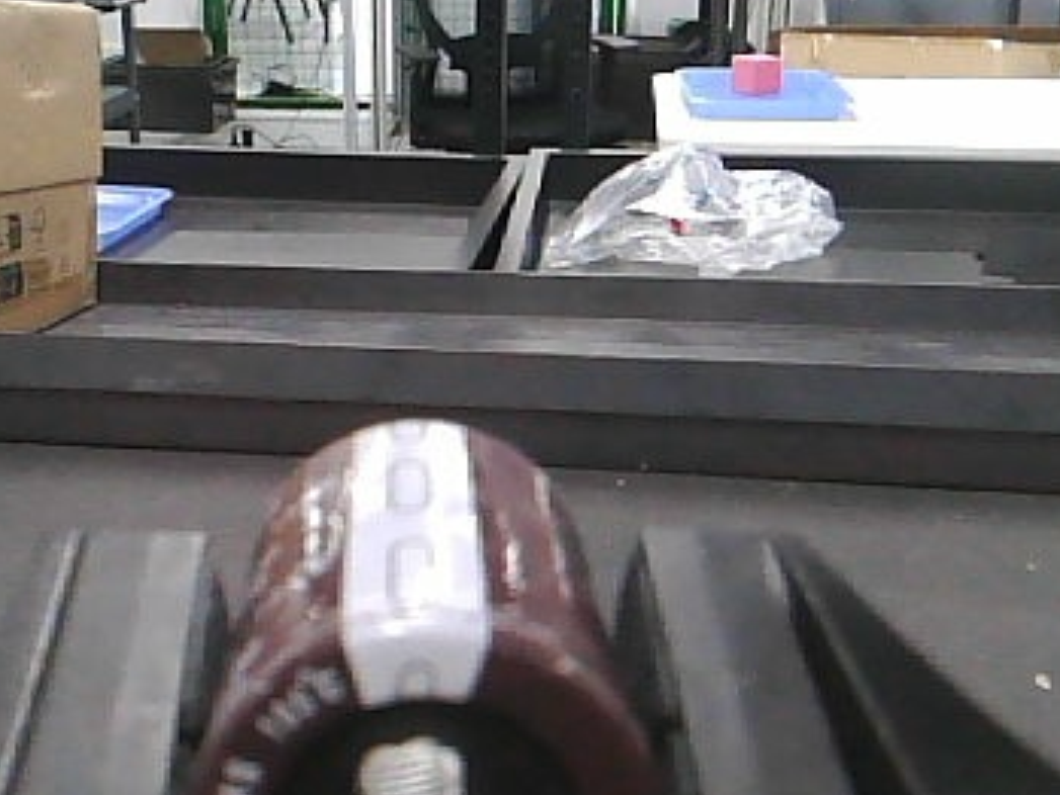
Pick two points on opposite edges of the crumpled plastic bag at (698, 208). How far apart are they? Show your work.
Physical size ~ 26.6 cm
Edge pixels: (576, 206), (837, 212)
Size in pixels = sqrt((837 - 576)**2 + (212 - 206)**2) = 261 px
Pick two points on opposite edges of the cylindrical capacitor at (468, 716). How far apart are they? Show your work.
Physical size ~ 2.5 cm
Edge pixels: (214, 716), (633, 716)
Size in pixels = 633 - 214 = 419 px
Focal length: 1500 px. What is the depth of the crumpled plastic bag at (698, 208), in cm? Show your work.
Depth = focal length * physical size / size in pixels = 1500 * 26.6 / 261 = 152.9 cm
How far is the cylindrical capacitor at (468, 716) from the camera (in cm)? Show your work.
Depth = focal length * physical size / size in pixels = 1500 * 2.5 / 419 = 8.9 cm
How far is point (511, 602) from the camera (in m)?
0.093
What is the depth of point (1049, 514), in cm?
85.2
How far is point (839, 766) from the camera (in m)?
0.087
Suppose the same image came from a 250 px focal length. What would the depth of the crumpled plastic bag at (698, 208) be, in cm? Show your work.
Depth = focal length * physical size / size in pixels = 250 * 26.6 / 261 = 25.5 cm
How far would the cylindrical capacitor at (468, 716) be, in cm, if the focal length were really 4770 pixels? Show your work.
Depth = focal length * physical size / size in pixels = 4770 * 2.5 / 419 = 28.5 cm
